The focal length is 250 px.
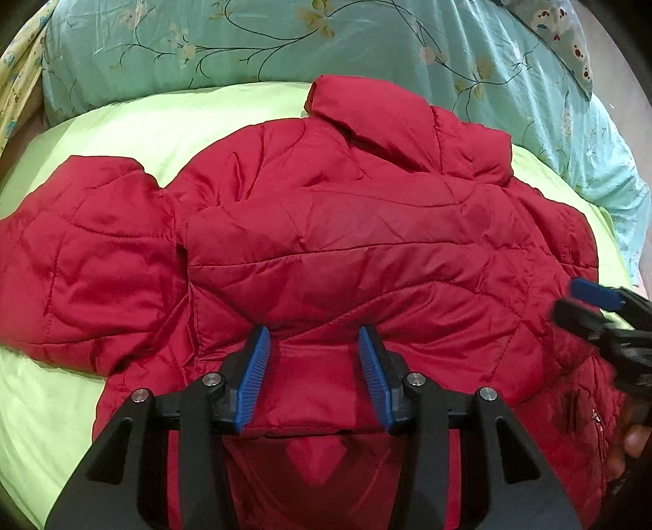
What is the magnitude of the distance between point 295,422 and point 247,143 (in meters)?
0.186

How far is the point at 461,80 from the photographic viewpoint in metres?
0.253

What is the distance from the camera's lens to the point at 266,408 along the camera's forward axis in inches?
3.51

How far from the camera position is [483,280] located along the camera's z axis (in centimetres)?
11.5

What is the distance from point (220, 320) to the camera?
10.1 cm

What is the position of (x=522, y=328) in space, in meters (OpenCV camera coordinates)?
(0.119, 0.035, 0.104)

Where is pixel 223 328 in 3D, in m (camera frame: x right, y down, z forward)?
(-0.039, 0.027, 0.101)

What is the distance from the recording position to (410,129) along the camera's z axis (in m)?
0.196

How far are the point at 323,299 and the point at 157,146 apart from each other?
0.237 metres

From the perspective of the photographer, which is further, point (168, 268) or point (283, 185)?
point (283, 185)

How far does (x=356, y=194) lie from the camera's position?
11.8 cm

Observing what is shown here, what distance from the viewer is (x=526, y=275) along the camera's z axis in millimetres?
119

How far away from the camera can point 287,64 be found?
0.250 metres

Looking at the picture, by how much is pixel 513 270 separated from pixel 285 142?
0.184 meters

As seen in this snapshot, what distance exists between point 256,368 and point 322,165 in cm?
14.0

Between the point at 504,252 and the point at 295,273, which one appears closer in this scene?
the point at 295,273

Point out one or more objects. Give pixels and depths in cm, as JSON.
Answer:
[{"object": "bed", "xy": [122, 122], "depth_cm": 21.9}, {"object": "red jacket", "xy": [346, 252], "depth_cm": 10.4}]

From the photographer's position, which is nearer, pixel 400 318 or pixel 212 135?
pixel 400 318
